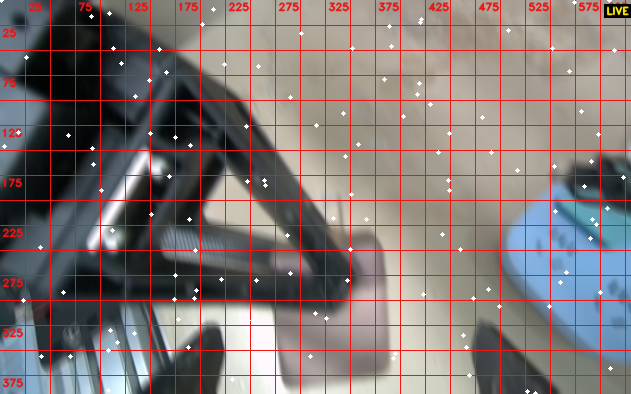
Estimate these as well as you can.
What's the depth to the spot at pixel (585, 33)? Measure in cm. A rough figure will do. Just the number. 26
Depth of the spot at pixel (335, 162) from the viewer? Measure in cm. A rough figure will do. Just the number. 30
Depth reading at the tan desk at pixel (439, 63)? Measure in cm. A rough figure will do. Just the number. 30
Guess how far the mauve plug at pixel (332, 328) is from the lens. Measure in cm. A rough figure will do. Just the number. 11
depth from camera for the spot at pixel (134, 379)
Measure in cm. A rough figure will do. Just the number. 29
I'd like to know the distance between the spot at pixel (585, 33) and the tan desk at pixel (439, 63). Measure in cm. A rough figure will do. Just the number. 14
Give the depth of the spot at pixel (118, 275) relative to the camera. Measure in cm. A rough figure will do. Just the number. 9
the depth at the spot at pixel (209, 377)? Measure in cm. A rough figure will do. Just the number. 9
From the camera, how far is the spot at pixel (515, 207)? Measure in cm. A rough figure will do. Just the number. 24
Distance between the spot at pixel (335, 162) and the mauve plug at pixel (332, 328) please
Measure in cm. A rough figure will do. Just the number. 20
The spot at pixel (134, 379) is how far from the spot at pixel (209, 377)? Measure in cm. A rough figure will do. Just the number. 25
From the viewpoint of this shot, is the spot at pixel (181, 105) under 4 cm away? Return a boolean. false
